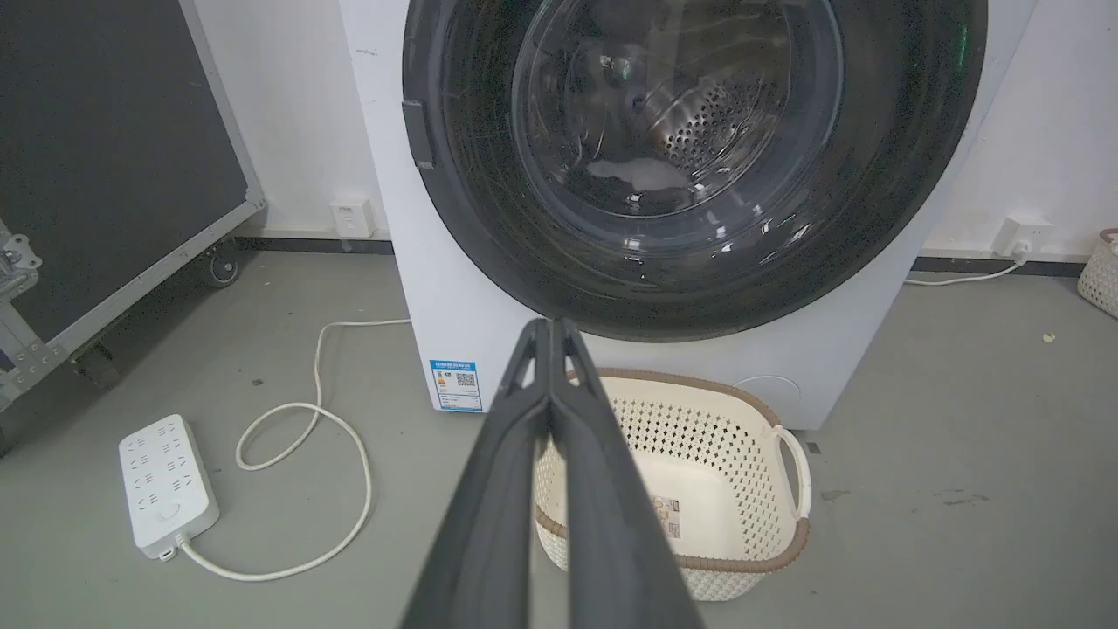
### A helper must lay a rope straight from the camera to one object. Which requires the shortest rope, the wall socket or the power strip?
The power strip.

### In standard image coordinates, where y grows downward, which of the power strip or the wall socket has the larger y value?
The power strip.

### Would a depth camera at this viewpoint give the wall socket a greater depth reading than the power strip?
Yes.

### Should the operator aim the camera further left or right to push the wall socket out of the frame sooner?
Right.

